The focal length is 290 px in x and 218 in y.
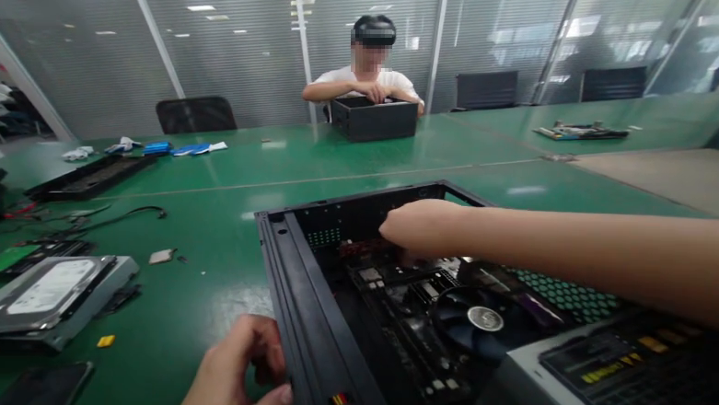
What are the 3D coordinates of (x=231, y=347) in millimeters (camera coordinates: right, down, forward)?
(-100, 148, 217)

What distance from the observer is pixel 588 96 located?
2408 mm

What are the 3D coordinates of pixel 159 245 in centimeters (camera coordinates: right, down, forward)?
(-39.1, 11.2, 52.5)

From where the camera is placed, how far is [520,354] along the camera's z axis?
198 millimetres

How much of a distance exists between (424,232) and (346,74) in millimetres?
1431

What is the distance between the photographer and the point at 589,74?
2246 mm

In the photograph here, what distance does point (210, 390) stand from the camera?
0.683ft

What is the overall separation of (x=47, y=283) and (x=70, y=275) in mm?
29

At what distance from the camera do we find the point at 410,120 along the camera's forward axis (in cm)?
113.7

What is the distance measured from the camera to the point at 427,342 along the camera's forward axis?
0.335 meters

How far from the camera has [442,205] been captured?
0.295 metres

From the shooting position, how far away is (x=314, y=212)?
39.0 cm

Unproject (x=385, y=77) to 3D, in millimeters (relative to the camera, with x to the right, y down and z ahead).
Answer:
(124, -839, 1434)

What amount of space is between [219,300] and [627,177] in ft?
3.595

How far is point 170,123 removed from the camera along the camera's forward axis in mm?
1984
